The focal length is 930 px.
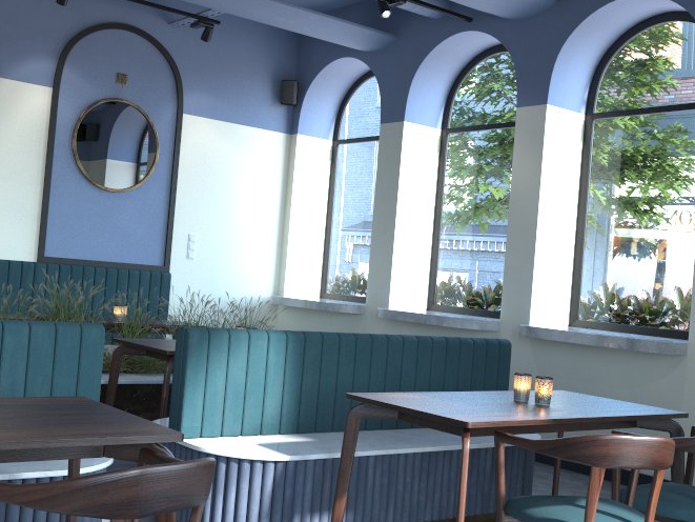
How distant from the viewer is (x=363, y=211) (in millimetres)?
9493

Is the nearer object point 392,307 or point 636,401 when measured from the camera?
point 636,401

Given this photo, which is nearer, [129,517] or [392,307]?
[129,517]

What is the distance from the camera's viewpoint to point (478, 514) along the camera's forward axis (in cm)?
482

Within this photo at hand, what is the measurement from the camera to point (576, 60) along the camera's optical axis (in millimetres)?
7252

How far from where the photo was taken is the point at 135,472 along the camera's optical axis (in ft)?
6.48

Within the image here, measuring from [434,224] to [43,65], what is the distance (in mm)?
3765

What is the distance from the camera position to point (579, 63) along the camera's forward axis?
23.9ft

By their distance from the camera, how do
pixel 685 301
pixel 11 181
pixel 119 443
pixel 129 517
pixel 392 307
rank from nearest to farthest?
pixel 129 517 < pixel 119 443 < pixel 685 301 < pixel 11 181 < pixel 392 307

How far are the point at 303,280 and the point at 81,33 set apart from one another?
3.32 metres

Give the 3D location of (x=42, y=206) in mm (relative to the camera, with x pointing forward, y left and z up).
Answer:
(8020, 2656, 472)

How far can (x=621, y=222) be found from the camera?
716 centimetres

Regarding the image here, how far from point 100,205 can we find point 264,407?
4.52m

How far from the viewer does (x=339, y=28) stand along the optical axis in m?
8.21

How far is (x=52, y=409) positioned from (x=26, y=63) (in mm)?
5830

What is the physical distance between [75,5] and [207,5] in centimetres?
136

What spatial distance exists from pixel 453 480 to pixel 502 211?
3.80 metres

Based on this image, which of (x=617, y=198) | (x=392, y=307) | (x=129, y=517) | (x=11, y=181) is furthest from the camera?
(x=392, y=307)

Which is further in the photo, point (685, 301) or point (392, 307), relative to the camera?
point (392, 307)

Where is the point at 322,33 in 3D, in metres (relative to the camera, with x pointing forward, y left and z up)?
(8.27, 0.23, 2.02)

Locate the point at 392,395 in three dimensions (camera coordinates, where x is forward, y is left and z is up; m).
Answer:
(3.96, -0.19, -0.57)

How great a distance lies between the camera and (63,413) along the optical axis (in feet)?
9.12

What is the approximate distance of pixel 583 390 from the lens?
6.71 metres
